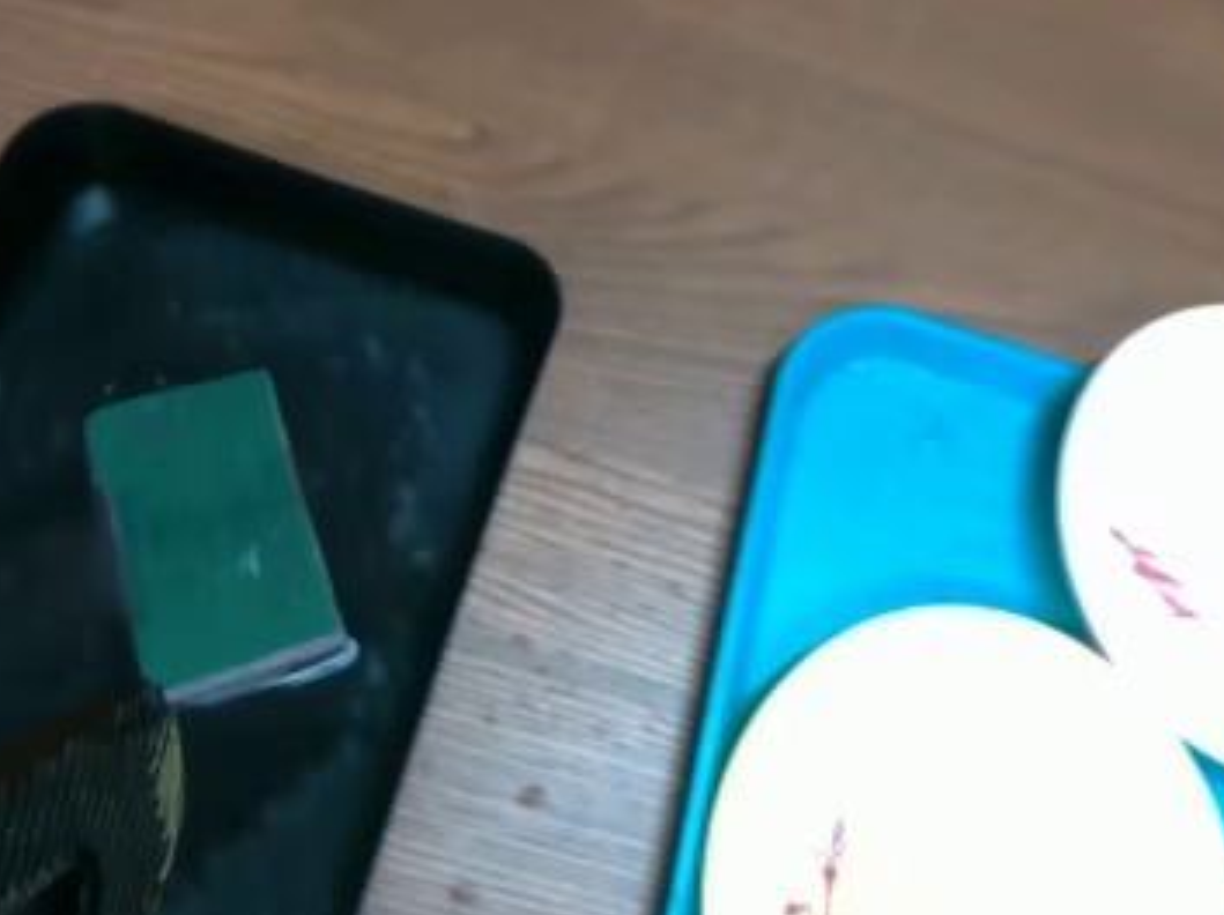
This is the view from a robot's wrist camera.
Q: If only the left half of the picture were blacked out, would the green sponge located at [223, 570] be mostly blacked out too?
A: Yes.
Q: If the image were rotated a full 360 degrees, which side would the tray located at [917, 407] be on, right or left?
A: Right.
